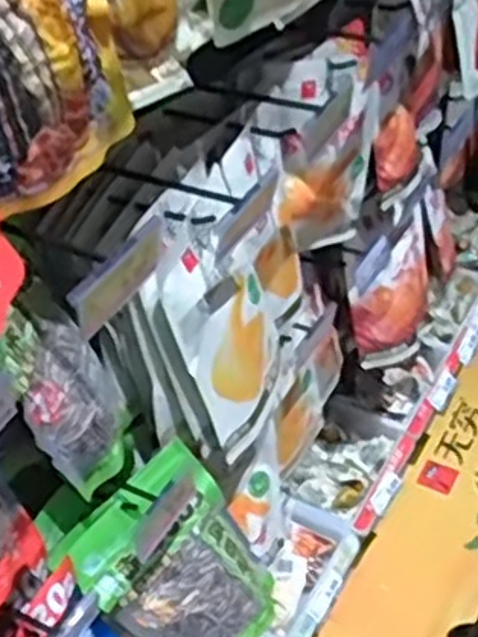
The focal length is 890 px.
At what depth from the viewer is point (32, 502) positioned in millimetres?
954

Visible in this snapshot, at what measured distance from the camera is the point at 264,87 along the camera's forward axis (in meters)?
1.000

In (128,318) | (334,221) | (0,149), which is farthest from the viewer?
(334,221)

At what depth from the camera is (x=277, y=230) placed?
3.338ft

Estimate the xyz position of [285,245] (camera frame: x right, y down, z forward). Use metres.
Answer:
(0.053, -0.080, 1.041)

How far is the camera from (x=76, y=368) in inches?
31.68

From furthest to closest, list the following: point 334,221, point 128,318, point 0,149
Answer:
point 334,221 → point 128,318 → point 0,149

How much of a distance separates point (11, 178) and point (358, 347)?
889 millimetres

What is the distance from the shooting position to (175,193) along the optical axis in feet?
2.825

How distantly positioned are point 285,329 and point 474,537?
84.3cm

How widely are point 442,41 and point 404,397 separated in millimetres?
656

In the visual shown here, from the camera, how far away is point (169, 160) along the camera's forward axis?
93.9 centimetres

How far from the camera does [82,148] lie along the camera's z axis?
2.191 feet

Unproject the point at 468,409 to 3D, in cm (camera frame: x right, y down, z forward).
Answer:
(50.2, 20.3, 195.1)

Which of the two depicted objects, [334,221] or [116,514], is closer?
[116,514]

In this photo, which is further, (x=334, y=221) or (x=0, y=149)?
(x=334, y=221)

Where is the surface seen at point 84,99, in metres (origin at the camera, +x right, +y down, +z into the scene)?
(-0.108, -0.150, 0.655)

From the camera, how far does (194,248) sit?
2.807ft

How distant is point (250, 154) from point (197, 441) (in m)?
0.308

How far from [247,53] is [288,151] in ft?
0.490

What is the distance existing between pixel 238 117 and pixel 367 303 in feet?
1.643

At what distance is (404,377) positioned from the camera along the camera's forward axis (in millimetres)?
1735
